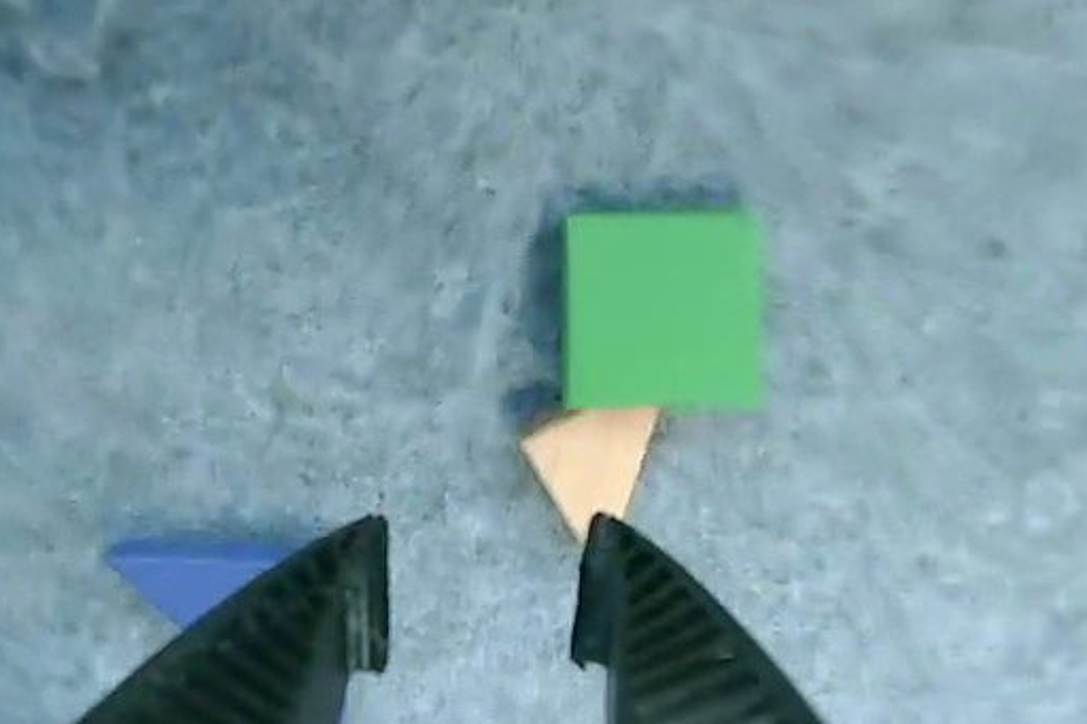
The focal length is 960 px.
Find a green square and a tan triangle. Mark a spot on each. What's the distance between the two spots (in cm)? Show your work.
Green square: at (659, 308), depth ≈ 17.0 cm
Tan triangle: at (591, 459), depth ≈ 18.2 cm
Offset in the image plane ≈ 3.0 cm
Depth offset = 18.2 - 17.0 = 1.2 cm
Straight-line distance = √(offset in the image plane² + depth offset²) = √(3.0² + 1.2²) = 3.2 cm
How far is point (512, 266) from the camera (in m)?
0.181
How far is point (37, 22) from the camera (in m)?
0.167
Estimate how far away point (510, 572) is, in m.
0.200
